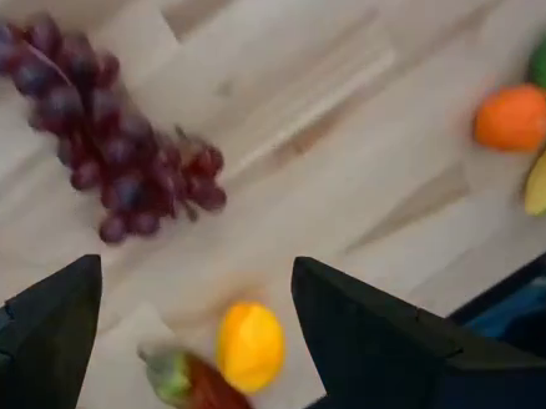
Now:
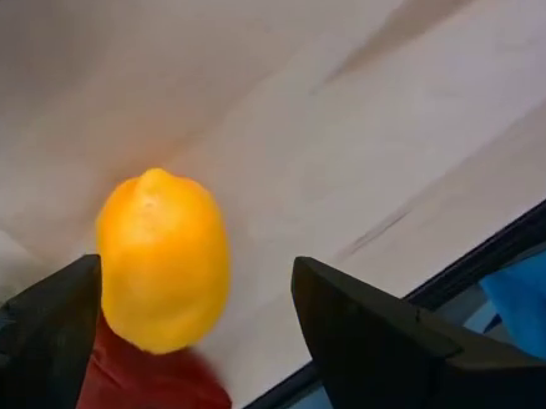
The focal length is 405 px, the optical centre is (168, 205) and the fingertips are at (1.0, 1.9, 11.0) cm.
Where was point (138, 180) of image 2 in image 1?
[251, 310]
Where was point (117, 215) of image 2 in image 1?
[235, 329]
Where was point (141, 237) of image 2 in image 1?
[247, 342]
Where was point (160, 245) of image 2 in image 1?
[255, 346]
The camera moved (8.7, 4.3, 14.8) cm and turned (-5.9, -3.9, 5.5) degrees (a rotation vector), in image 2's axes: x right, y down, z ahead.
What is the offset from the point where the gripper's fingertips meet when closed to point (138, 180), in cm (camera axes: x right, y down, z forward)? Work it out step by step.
In image 1: (251, 310)
Lens distortion: small
Corrected for the turn = (251, 310) rotated by (5.9, 3.9, -5.5) degrees = (286, 258)
Disparity in x = 286 - 138 = 148 px
Pixels from centre = 286 - 168 = 118 px
Depth = (focal length * move right - pixels from centre * move ahead) / disparity = (405 * 8.7 - 118 * 14.8) / 148 = (3523.5 - 1746.4) / 148 = 1777.1 / 148 = 12.0 cm
Right of the camera = (x - centre x) * depth / focal length = (138 - 168) * 12.0 / 405 = -0.9 cm
Down from the camera = (y - centre y) * depth / focal length = (180 - 205) * 12.0 / 405 = -0.7 cm
From the fingertips = (right, down, depth) - fingertips = (-0.9, -0.7, 12.0) - (1.0, 1.9, 11.0) = (-1.9, -2.6, 1.0) cm
If I closed now, would that point be between the fingertips? no
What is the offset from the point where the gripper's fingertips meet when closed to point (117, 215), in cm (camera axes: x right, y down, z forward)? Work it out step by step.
In image 1: (235, 329)
Lens distortion: small
Corrected for the turn = (235, 329) rotated by (5.9, 3.9, -5.5) degrees = (271, 278)
Disparity in x = 271 - 117 = 154 px
Pixels from centre = 271 - 168 = 103 px
Depth = (focal length * move right - pixels from centre * move ahead) / disparity = (405 * 8.7 - 103 * 14.8) / 154 = (3523.5 - 1524.4) / 154 = 1999.1 / 154 = 13.0 cm
Right of the camera = (x - centre x) * depth / focal length = (117 - 168) * 13.0 / 405 = -1.6 cm
Down from the camera = (y - centre y) * depth / focal length = (215 - 205) * 13.0 / 405 = 0.3 cm
From the fingertips = (right, down, depth) - fingertips = (-1.6, 0.3, 13.0) - (1.0, 1.9, 11.0) = (-2.6, -1.6, 2.0) cm
If I closed now, would that point be between the fingertips? no
